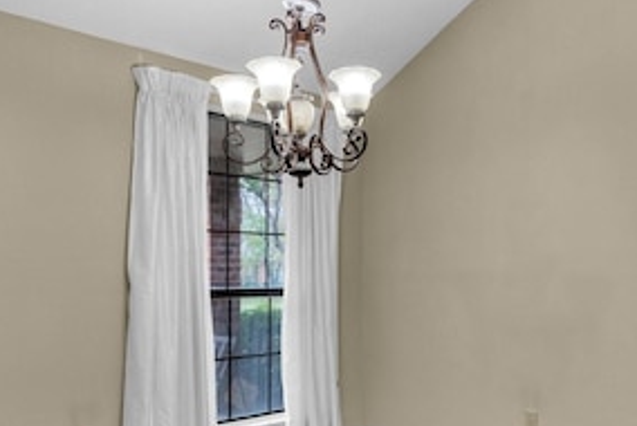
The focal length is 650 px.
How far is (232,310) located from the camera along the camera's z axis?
13.3ft

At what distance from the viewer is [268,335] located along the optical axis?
423 cm

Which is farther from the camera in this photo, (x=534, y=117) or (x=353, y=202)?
(x=353, y=202)

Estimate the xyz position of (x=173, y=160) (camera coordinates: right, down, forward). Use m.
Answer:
(-0.76, -0.27, 3.58)

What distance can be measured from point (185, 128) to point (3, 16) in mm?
962

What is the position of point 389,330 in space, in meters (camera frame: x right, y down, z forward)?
(0.49, 0.81, 4.39)

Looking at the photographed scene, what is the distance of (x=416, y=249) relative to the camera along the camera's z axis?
4256 mm

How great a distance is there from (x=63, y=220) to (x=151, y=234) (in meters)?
0.42

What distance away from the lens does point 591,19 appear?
3.42 m

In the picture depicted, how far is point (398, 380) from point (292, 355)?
77cm

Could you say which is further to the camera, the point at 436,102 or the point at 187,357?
the point at 436,102

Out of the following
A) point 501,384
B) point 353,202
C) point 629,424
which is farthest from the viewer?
point 353,202

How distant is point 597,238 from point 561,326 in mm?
514

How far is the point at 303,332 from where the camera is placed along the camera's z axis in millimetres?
4060

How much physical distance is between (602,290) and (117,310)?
2.51 meters

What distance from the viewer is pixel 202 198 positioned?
3668 mm

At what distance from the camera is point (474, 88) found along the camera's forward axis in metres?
3.96

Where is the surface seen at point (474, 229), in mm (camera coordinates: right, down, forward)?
(951, 109, 3903)

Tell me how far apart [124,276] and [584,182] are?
8.09 ft

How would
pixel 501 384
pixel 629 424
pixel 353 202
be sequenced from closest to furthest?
pixel 629 424, pixel 501 384, pixel 353 202

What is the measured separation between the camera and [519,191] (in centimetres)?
368

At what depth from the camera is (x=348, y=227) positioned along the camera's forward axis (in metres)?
4.59

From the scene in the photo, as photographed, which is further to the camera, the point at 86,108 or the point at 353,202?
the point at 353,202
